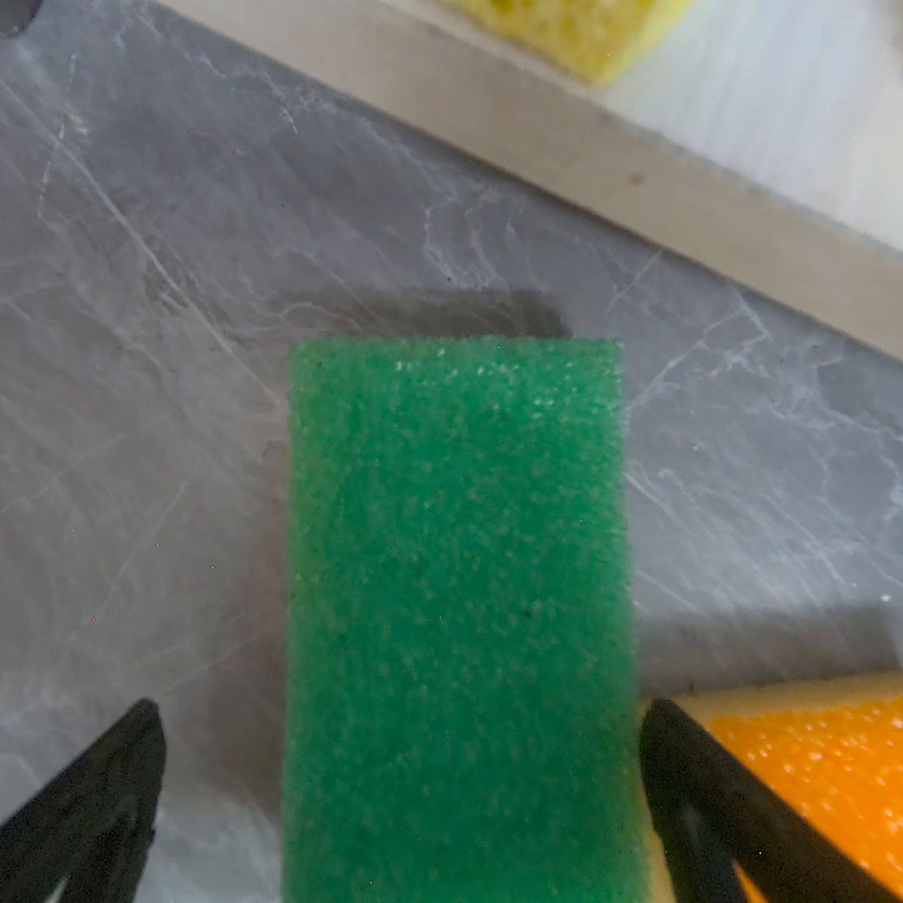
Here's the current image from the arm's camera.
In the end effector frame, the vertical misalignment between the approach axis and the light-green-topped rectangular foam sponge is 0.5 centimetres down.
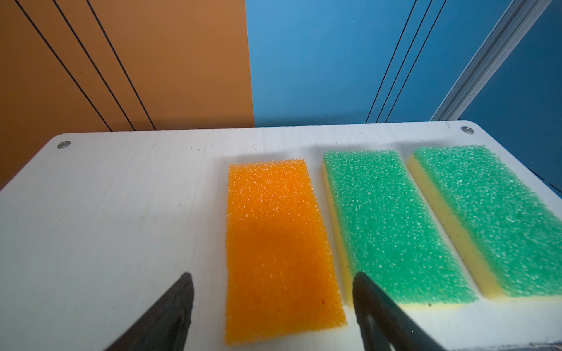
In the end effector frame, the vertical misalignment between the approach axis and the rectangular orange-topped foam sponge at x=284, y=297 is 2.0 centimetres down.
